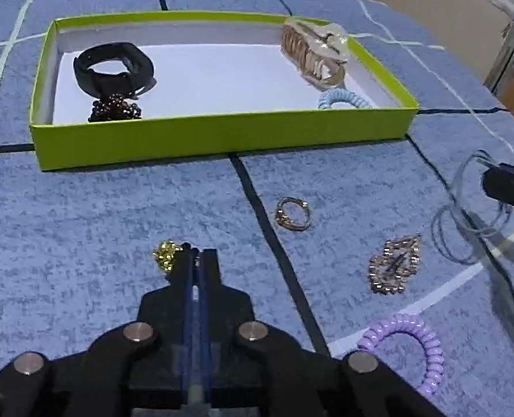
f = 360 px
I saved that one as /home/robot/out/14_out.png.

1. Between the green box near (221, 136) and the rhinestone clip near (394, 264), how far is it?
They're about 5.0 inches apart.
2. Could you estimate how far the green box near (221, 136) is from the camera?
Depth: 8.0 inches.
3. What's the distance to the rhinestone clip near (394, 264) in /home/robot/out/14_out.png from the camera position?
Somewhere near 7.7 inches.
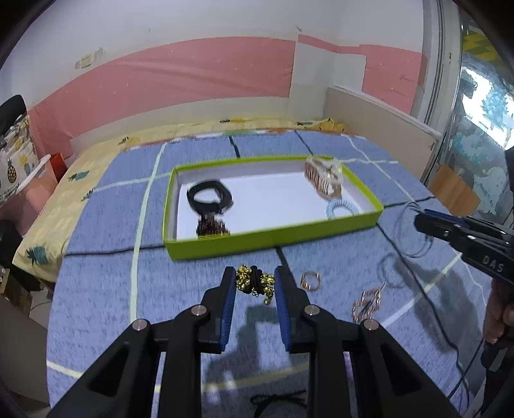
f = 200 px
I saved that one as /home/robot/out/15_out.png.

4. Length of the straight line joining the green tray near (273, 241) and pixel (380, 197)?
Straight line: 9.5 inches.
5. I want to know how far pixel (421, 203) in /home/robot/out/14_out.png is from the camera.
Its depth is about 9.4 inches.
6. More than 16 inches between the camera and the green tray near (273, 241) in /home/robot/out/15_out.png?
no
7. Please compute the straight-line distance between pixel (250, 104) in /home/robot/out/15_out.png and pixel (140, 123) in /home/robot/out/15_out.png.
They're about 31.4 inches apart.
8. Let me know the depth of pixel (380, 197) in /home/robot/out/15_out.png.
The depth is 12.1 inches.
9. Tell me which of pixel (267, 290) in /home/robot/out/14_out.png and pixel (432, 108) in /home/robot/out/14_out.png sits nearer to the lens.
I'd say pixel (267, 290) in /home/robot/out/14_out.png.
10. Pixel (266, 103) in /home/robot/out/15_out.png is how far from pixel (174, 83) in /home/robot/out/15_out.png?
Roughly 26.4 inches.
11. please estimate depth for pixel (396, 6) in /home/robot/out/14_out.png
Somewhere near 39.2 inches.
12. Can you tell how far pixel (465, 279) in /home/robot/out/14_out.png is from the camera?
Close to 8.0 inches.
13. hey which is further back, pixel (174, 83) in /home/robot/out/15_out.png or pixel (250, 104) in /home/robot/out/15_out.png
That's pixel (250, 104) in /home/robot/out/15_out.png.
